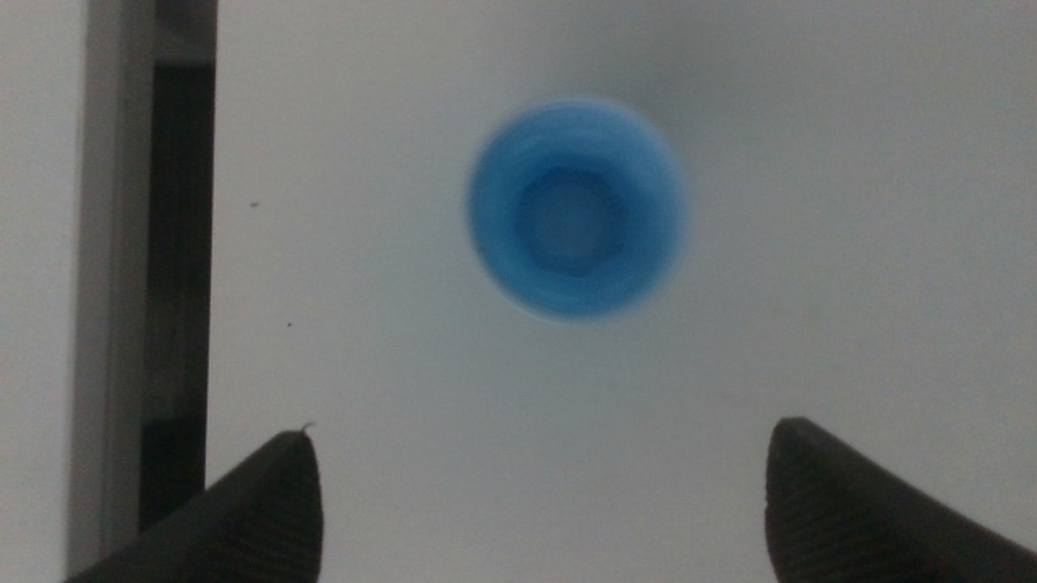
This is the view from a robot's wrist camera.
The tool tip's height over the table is 7.4 inches.
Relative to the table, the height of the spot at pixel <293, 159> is 0.0 inches.
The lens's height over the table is 12.1 inches.
